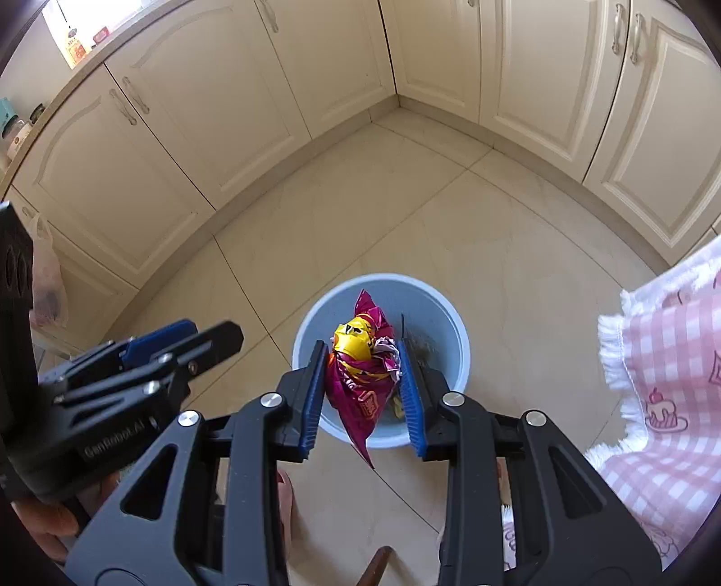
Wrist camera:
the point at 332,193 depth: 889 millimetres
the round pale blue plastic bin at pixel 455,325 compared to the point at 400,162, nearer: the round pale blue plastic bin at pixel 455,325
range to the point at 405,115: 1041 millimetres
distance camera to the point at 312,140: 927 millimetres
the point at 368,351 range from camera: 110 millimetres
nearer item, the point at 154,199 vs the point at 144,145: the point at 144,145
